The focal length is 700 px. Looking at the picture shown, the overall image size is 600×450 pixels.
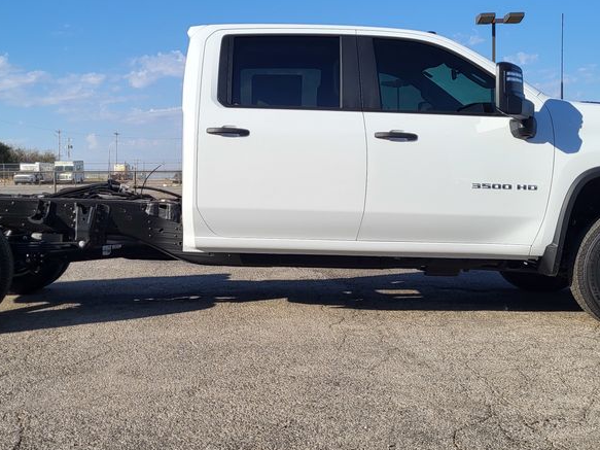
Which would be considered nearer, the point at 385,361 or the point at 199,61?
the point at 385,361

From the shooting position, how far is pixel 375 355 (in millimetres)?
4413

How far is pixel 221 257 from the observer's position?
5.37 metres

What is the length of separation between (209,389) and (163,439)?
0.68 metres

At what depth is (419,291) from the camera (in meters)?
6.79

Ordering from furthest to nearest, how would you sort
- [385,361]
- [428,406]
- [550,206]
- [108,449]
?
[550,206]
[385,361]
[428,406]
[108,449]

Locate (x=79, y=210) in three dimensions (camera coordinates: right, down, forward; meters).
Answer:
(-1.71, -0.11, 5.40)

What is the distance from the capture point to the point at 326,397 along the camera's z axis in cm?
359

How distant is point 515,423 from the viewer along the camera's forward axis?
3304 mm

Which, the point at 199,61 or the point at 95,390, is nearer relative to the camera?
the point at 95,390

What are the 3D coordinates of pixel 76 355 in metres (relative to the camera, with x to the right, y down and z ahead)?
(-1.39, 0.81, 4.32)

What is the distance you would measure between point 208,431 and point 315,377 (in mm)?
958

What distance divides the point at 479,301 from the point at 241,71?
3.01m

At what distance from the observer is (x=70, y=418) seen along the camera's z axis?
325cm

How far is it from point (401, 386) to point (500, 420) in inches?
24.1

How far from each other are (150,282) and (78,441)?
4309 millimetres

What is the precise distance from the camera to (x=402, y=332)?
16.6 feet

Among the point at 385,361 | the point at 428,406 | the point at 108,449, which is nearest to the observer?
the point at 108,449

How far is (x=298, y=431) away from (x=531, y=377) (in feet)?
5.21

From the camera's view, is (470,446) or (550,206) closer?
(470,446)

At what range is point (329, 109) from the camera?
5074mm

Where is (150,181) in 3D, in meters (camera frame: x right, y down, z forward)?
(-1.49, -0.43, 6.97)

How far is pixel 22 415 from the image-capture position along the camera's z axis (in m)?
3.29
